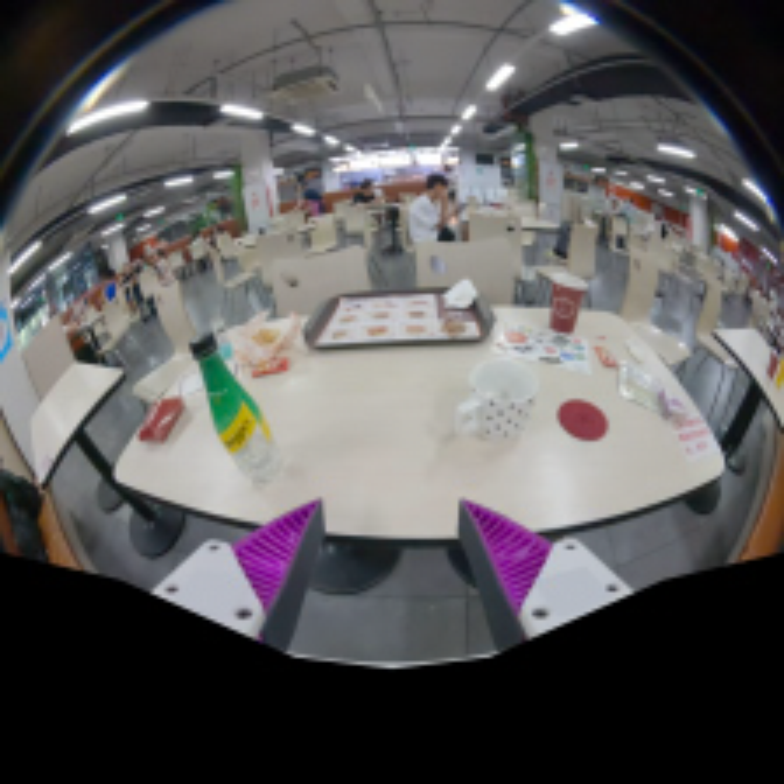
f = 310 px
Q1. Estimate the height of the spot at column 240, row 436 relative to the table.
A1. around 100 mm

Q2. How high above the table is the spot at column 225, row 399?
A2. around 144 mm

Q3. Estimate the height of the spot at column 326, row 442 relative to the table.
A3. around 0 mm

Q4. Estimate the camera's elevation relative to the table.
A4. around 323 mm

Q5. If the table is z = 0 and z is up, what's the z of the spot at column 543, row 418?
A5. around 0 mm

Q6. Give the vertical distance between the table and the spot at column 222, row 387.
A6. around 157 mm

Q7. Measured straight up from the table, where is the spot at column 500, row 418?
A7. around 52 mm

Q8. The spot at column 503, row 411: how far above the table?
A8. around 64 mm

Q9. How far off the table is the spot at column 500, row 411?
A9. around 64 mm

